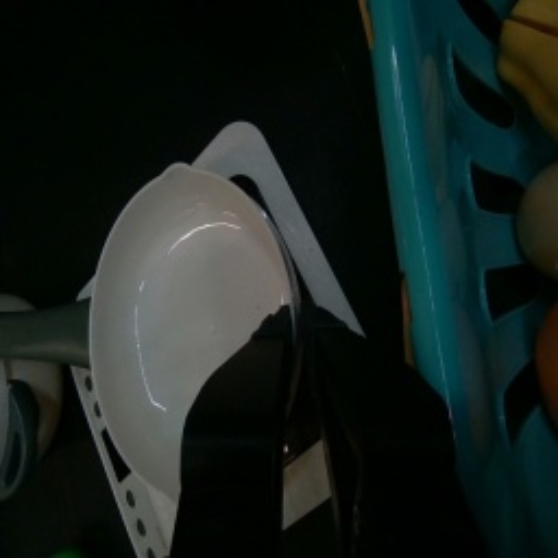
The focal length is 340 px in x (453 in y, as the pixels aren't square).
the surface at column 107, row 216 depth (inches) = 10.1
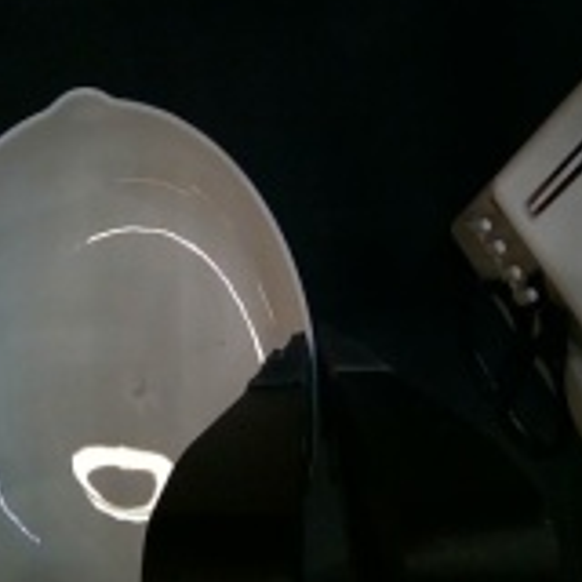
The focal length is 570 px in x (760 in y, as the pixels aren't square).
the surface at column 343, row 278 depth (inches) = 10.0
